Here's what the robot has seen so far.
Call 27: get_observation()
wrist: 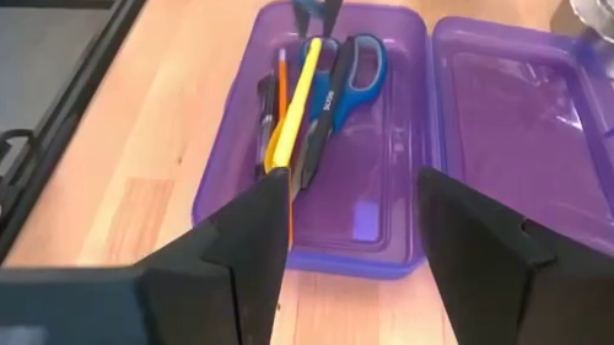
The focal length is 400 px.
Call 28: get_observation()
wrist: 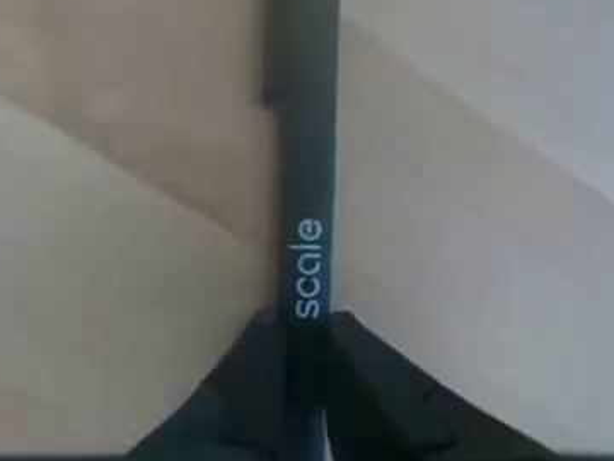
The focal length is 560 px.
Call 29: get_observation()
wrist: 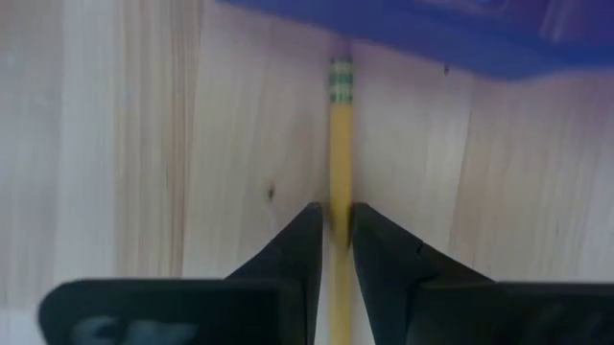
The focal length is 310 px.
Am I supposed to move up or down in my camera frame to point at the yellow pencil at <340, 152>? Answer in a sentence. I'd say up.
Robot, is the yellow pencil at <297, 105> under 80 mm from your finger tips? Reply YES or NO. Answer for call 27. NO
